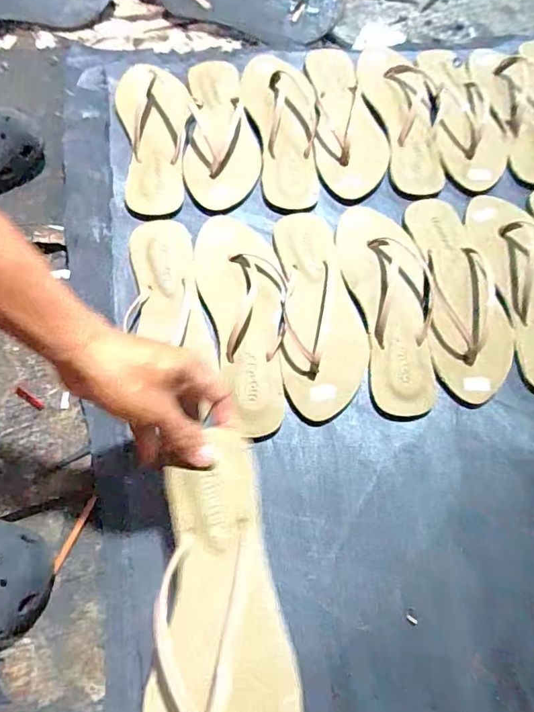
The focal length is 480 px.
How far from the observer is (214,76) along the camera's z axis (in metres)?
0.64

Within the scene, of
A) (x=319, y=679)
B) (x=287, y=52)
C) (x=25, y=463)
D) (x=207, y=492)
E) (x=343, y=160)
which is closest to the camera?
(x=207, y=492)

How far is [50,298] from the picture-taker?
0.30 metres

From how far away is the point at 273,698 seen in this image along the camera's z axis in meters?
0.30

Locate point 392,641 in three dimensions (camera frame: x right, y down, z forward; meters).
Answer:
(0.113, 0.256, 0.433)

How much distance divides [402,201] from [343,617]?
457mm

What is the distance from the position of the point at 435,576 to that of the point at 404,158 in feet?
1.56

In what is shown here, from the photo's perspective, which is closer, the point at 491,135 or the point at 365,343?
the point at 365,343

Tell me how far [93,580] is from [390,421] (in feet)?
1.06

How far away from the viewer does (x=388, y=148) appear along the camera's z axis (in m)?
0.60

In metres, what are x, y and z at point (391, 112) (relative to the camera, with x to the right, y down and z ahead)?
(0.159, -0.313, 0.620)

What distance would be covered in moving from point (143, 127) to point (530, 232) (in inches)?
18.81

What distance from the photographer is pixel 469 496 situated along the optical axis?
1.569 ft

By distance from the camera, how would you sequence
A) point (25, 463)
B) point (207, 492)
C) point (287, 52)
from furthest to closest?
1. point (287, 52)
2. point (25, 463)
3. point (207, 492)

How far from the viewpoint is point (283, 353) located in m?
0.50

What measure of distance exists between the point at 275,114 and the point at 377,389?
0.36 meters

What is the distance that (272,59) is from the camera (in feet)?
2.11

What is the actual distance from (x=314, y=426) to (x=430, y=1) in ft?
2.28

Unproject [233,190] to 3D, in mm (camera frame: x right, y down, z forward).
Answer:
(-40, -195, 568)

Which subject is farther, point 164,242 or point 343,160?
point 343,160

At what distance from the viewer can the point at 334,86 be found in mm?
631

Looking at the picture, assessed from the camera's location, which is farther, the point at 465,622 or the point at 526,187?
the point at 526,187

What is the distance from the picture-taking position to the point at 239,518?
36.1 centimetres
